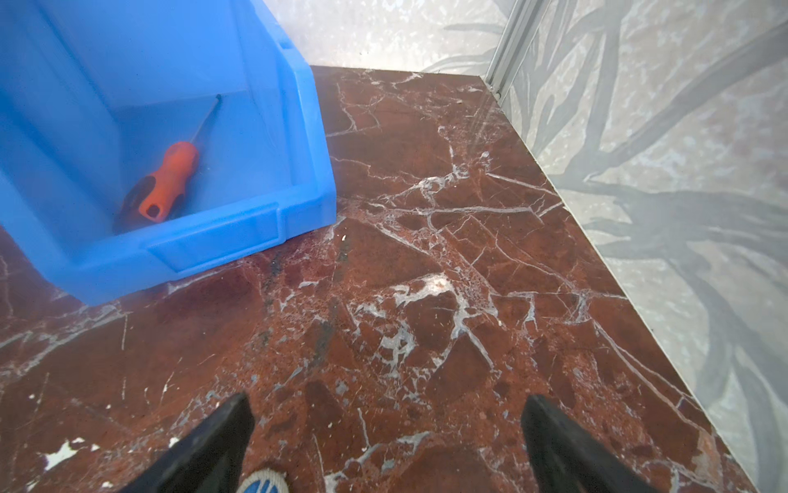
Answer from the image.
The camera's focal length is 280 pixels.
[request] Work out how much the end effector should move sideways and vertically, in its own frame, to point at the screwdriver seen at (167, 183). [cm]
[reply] Move 15.7 centimetres to the left and 3.6 centimetres up.
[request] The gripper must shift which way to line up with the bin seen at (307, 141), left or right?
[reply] Hmm, left.
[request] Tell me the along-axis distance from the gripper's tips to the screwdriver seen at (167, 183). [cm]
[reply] 14.1 centimetres or so.
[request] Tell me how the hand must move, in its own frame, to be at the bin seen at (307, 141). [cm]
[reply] Measured from the fingertips in the end effector's frame, the bin seen at (307, 141) lies 4.6 centimetres to the left, 6.5 centimetres up and 12.3 centimetres forward.
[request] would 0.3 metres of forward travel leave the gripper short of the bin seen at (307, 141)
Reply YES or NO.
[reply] NO
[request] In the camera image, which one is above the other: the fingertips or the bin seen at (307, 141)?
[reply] The bin seen at (307, 141) appears above the fingertips in the camera image.
